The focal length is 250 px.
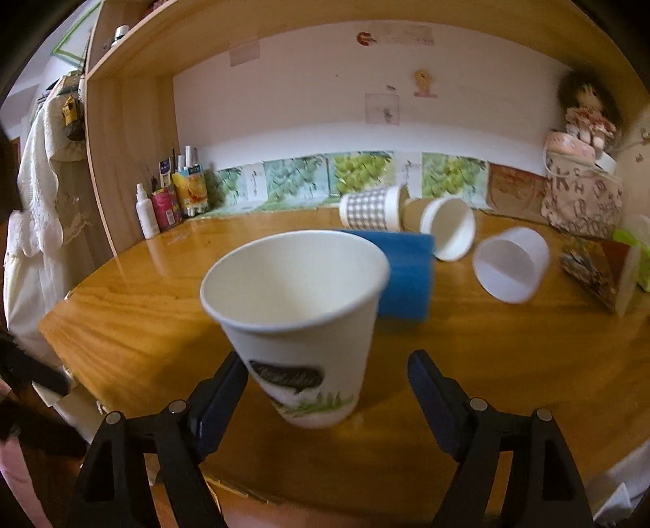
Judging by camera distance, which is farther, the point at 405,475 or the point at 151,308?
the point at 151,308

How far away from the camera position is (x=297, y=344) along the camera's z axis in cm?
7.0

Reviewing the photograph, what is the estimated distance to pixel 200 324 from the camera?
19.8 centimetres

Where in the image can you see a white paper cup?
[301,321]

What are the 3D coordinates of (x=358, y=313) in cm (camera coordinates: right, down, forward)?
(0.9, 0.8, 7.3)

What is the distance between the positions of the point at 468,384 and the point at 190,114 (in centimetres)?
77.3

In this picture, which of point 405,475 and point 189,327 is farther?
point 189,327

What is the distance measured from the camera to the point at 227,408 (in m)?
0.081

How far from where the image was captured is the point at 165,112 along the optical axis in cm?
43.9

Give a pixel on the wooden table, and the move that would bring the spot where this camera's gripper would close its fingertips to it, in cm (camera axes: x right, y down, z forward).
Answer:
(134, 309), offset (-22.6, -1.0, 9.6)

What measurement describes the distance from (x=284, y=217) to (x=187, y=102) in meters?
0.480

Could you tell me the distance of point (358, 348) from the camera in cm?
8.5

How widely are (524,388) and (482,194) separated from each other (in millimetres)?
482

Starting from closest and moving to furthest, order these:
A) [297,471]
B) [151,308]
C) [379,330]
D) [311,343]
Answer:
[311,343], [297,471], [379,330], [151,308]

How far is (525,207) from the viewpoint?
42.9cm

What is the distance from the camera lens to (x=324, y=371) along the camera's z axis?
8.2 centimetres

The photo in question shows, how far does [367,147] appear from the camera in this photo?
18.32 inches

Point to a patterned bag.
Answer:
[581, 199]

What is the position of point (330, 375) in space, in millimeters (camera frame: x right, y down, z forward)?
(0, 31, 85)

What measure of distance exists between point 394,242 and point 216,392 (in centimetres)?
14.3
